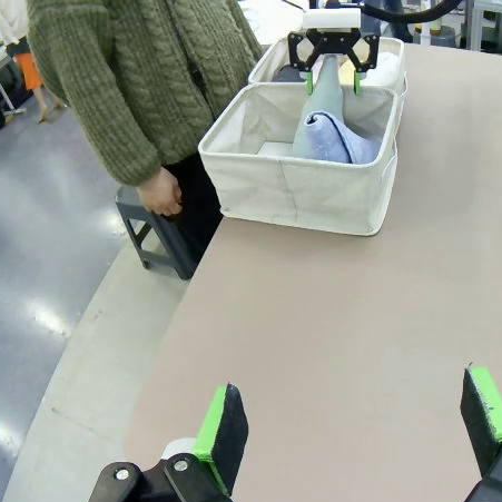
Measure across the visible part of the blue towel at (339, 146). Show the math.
Physical size: about 5.5 cm
Opposite edges: (338, 162), (343, 123)
Size in the image = sqrt((343 - 338)^2 + (162 - 123)^2) = 39 px
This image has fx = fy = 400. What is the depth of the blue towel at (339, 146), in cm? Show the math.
Depth = focal length * physical size / size in the image = 400 * 5.5 / 39 = 56.4 cm
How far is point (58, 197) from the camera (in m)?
2.270
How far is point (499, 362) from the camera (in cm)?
48.1
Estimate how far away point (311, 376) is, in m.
0.503
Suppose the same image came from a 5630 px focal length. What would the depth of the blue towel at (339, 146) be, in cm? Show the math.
Depth = focal length * physical size / size in the image = 5630 * 5.5 / 39 = 794.0 cm
